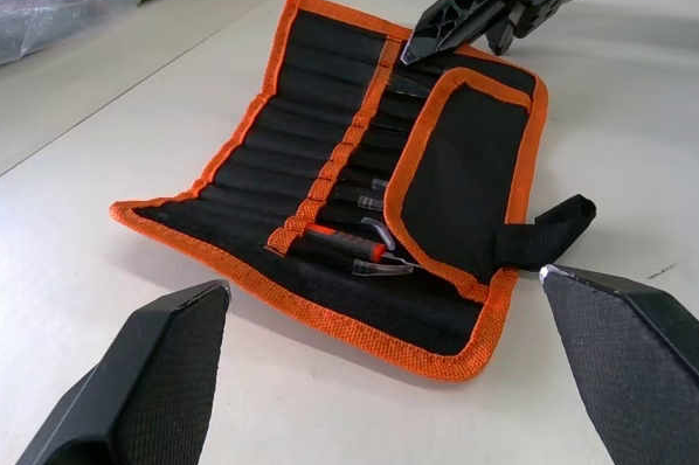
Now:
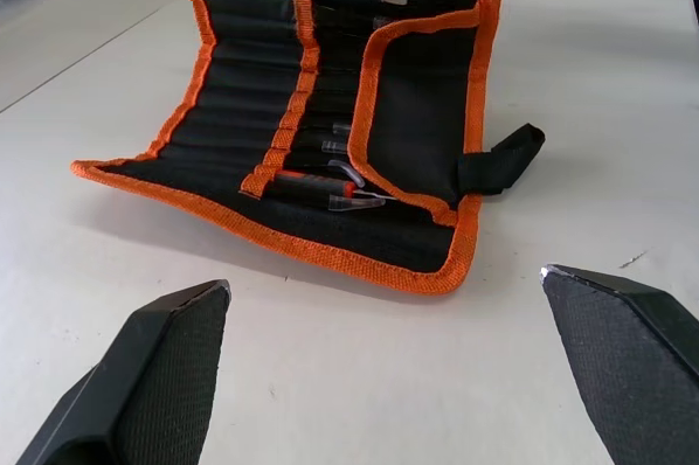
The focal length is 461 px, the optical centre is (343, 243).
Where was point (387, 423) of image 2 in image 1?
[416, 393]
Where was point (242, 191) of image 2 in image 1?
moved
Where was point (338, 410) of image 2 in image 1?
[372, 380]
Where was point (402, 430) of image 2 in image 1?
[429, 400]
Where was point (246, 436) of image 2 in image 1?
[291, 397]
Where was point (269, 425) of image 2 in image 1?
[311, 389]
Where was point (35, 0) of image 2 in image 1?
[112, 21]
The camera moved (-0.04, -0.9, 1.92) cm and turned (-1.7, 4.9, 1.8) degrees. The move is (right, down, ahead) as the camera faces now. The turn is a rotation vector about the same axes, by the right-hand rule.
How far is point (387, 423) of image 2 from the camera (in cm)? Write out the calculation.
Match in image 1: (416, 393)
Lens distortion: small
With the camera's turn undone = (416, 393) rotated by (1.7, -4.9, -1.8) degrees = (380, 375)
Shift in y = 375 - 423 = -48 px
Pixels from centre = 375 - 243 = 132 px
Depth = (focal length · move down - pixels from centre · move ahead) / shift = (461 · (-0.9) - 132 · 1.92) / (-48) = (-414.9 - 253.44) / (-48) = -668.34 / (-48) = 13.9 cm
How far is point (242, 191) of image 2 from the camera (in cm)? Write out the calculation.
Match in image 1: it moved, so can't triangulate
Depth ≈ 20.1 cm
